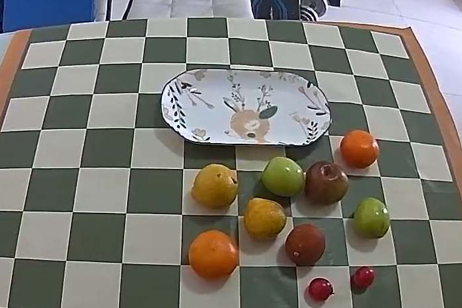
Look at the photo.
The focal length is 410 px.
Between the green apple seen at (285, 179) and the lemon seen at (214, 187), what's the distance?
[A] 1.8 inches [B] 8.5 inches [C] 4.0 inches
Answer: [C] 4.0 inches
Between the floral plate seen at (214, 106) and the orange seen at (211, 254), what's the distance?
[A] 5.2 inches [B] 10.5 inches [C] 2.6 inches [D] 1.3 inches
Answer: [B] 10.5 inches
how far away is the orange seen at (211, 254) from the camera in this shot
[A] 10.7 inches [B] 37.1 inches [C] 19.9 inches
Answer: [C] 19.9 inches
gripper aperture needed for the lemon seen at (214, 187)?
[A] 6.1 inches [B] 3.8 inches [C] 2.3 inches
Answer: [C] 2.3 inches
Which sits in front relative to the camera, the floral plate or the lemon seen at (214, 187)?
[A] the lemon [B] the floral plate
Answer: [A] the lemon
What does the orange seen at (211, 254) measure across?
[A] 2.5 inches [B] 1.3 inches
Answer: [A] 2.5 inches
